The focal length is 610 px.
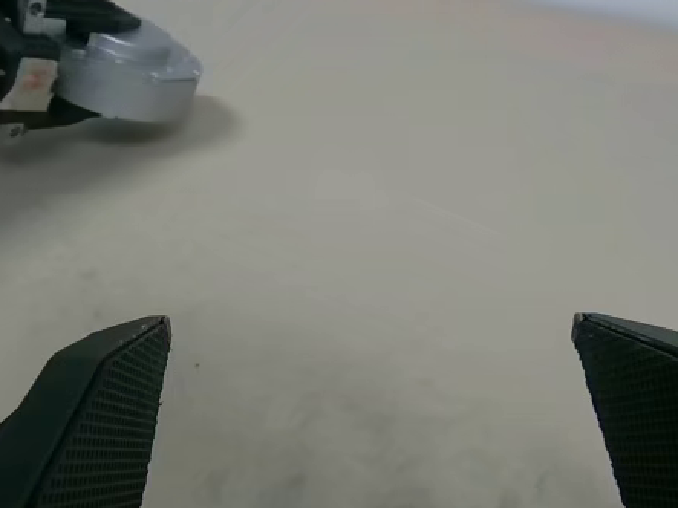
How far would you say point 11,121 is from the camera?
264 millimetres

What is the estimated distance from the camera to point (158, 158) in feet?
1.02

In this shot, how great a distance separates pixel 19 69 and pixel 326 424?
19.4 cm

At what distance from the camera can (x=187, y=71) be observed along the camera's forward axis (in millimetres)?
305

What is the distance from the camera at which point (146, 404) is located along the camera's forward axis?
0.09m

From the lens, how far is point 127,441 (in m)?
0.08

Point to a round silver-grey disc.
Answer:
(135, 74)

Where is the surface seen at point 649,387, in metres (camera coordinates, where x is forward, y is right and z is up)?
(0.084, 0.042, -0.018)

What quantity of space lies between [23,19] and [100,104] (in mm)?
50

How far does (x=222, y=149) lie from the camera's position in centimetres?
32.6

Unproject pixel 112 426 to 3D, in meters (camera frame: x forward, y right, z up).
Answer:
(0.075, -0.029, -0.022)

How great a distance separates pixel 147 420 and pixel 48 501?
3.3 centimetres

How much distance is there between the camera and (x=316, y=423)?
18.9 cm

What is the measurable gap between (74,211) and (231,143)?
0.320ft

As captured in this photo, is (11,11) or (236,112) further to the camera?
(236,112)

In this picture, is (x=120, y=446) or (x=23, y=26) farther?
(x=23, y=26)

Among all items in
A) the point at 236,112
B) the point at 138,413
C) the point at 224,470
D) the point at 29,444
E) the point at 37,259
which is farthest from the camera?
the point at 236,112

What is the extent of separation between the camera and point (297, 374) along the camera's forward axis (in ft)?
0.67
